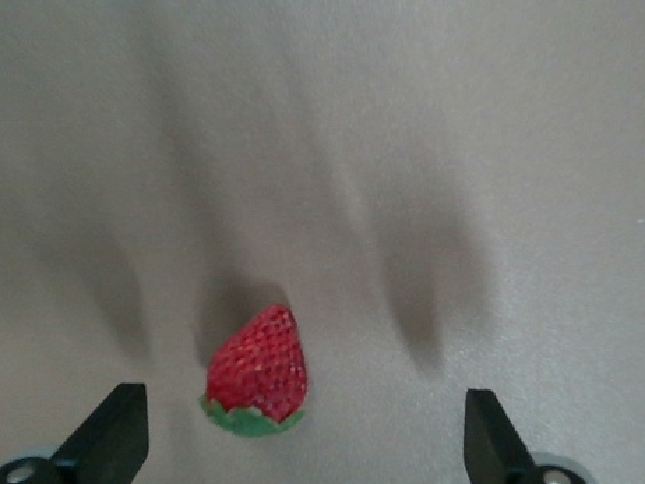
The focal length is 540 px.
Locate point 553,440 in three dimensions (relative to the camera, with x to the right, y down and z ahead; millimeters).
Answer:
(74, 64, 174)

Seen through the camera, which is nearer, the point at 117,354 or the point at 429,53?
the point at 429,53

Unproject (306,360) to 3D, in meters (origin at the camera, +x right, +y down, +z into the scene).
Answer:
(-0.005, 0.037, 0.173)

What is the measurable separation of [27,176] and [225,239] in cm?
6.4

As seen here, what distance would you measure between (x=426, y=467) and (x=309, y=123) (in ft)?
0.382

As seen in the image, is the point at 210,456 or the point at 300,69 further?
the point at 210,456

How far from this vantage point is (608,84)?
153 millimetres

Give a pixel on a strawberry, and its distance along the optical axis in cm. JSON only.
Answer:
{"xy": [258, 370], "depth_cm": 15.3}

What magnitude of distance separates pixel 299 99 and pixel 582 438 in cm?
14.0

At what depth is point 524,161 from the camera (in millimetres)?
158

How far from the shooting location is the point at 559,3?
0.150 metres

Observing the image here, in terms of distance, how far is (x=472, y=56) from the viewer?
15.4cm

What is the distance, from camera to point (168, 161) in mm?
164

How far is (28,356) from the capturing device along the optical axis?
0.582 feet

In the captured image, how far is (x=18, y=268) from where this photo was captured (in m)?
0.172

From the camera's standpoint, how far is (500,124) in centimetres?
15.7
